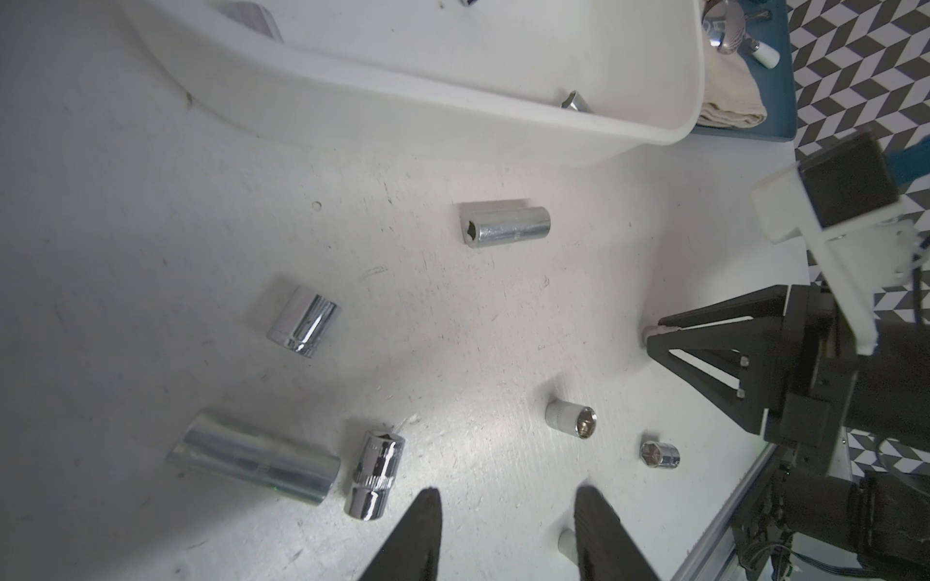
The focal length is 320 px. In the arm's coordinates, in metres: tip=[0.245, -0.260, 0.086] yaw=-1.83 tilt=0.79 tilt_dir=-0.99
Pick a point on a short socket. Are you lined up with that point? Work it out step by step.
Short socket: pixel (379, 461)
Where the gripper would land if lowered straight down: (406, 434)
Error right in the image: about -0.016 m
Error up in the image: about -0.003 m
Image right, in the arm's axes = (cos(yaw), sin(yaw)) = (cos(-1.83), sin(-1.83)) = (-0.256, -0.967)
Image up, in the arm's axes = (-sin(yaw), cos(yaw)) = (0.967, -0.256)
Move = error right * image right + error up * image up = -0.016 * (-0.256, -0.967) + (-0.003) * (0.967, -0.256) = (0.001, 0.016) m
Goal = tip + move = (0.245, -0.260) + (0.001, 0.016) = (0.246, -0.244) m
Length of the move = sqrt(0.001^2 + 0.016^2) = 0.016 m
Lined up (within 0.02 m)? 0.016 < 0.02, so yes
